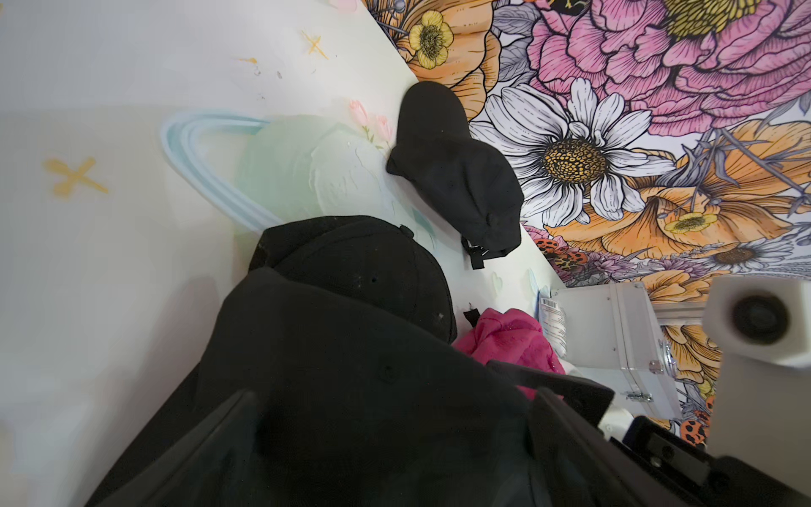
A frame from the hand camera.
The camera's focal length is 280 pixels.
[request] What would it take, sideways and vertically, for the arm to point at the black cap located at (460, 173)? (in centimeters)
[reply] right: 6.8 cm; up: 1.5 cm
[request] How far to go forward till I'm level with the black cap located at (460, 173)? (in centimeters)
[reply] roughly 24.3 cm
